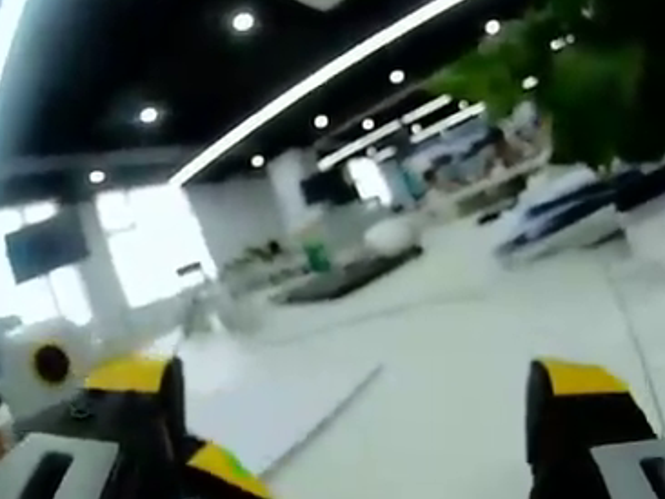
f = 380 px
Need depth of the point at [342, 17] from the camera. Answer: 10.8 ft
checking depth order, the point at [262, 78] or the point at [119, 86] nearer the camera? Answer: the point at [119, 86]
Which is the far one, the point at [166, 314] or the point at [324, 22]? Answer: the point at [166, 314]
